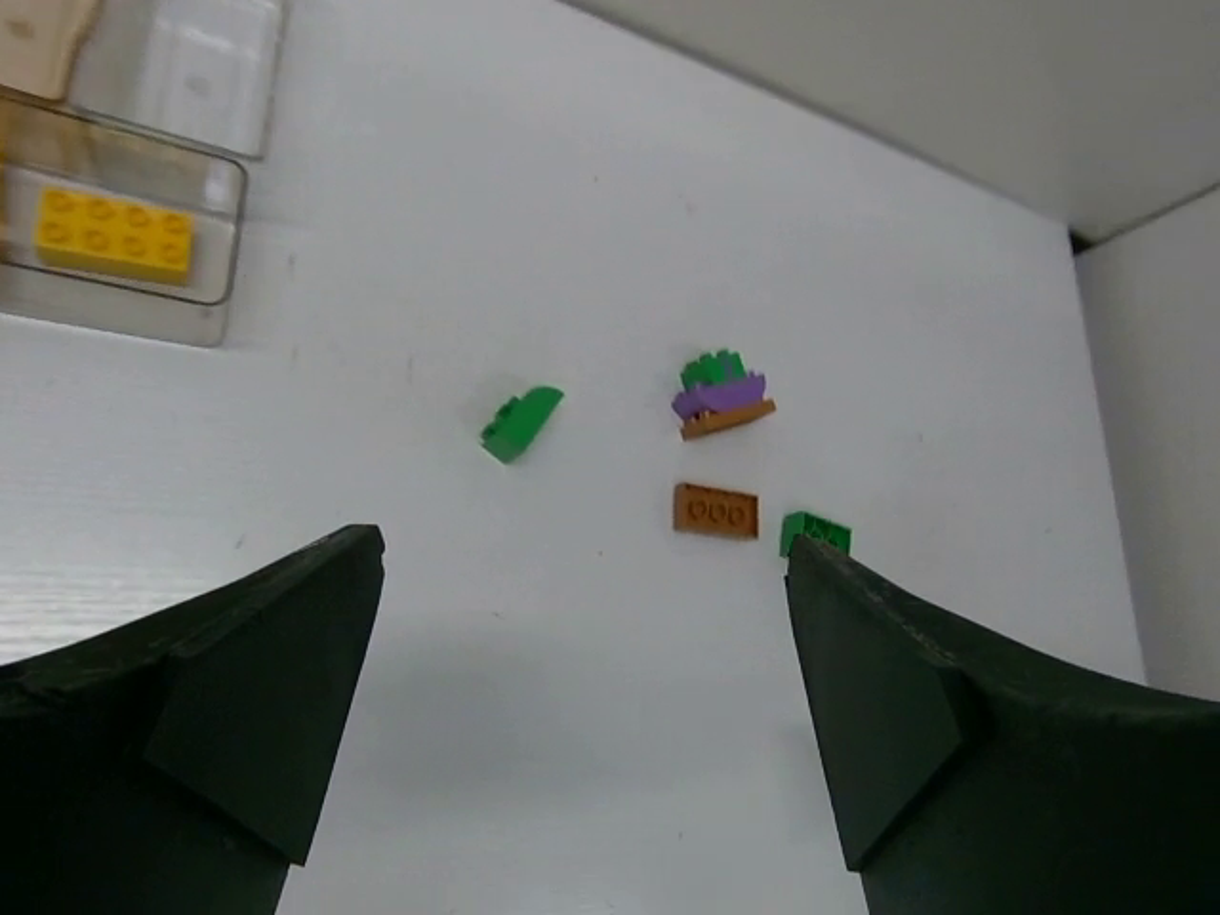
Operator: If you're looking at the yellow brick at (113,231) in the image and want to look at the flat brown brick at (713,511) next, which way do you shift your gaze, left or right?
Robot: Right.
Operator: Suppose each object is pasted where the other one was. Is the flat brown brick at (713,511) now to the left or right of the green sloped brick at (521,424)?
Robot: Left.
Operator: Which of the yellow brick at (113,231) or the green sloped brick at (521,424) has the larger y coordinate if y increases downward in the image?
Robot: The green sloped brick.
